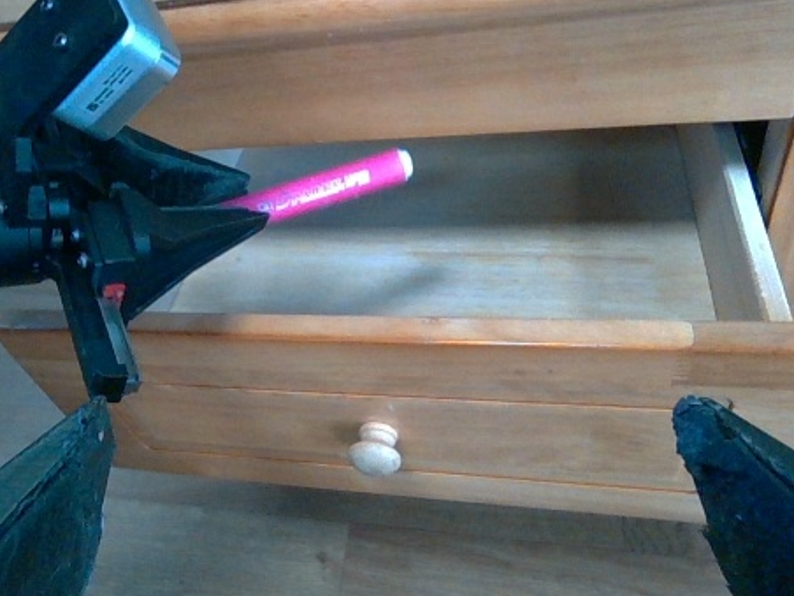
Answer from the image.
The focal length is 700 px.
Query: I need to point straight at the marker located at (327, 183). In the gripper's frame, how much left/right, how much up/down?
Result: The gripper should go 9 mm left and 56 mm down.
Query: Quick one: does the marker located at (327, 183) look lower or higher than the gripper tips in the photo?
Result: In the photo, the marker located at (327, 183) appears higher than the gripper tips.
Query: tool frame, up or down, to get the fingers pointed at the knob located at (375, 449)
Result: In the gripper frame, the vertical direction toward the knob located at (375, 449) is down.
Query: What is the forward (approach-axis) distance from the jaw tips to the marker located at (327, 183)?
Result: About 207 mm, forward only.
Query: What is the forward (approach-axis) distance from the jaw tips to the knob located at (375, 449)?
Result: About 153 mm, forward only.
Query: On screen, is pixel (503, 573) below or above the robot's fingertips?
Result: In the 2D image, pixel (503, 573) is below the robot's fingertips.
